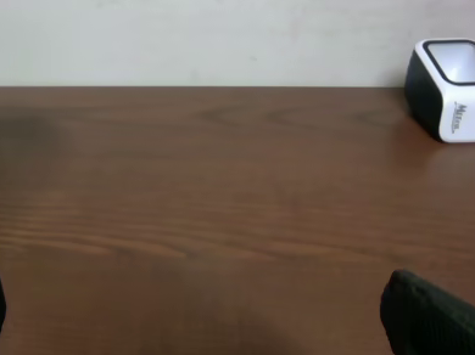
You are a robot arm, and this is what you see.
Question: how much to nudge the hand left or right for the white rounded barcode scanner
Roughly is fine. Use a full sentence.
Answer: Relative to the jaws, the side-to-side position of the white rounded barcode scanner is 11 inches right.

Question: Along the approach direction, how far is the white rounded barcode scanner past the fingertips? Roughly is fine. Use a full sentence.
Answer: The approach depth from the fingertips to the white rounded barcode scanner is about 13 inches.

